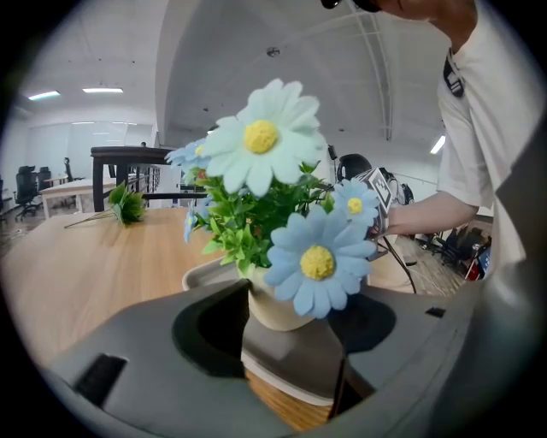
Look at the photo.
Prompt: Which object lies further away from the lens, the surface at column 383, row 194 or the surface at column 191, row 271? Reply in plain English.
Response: The surface at column 383, row 194 is farther.

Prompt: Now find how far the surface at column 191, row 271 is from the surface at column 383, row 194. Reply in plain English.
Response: About 0.316 m apart.

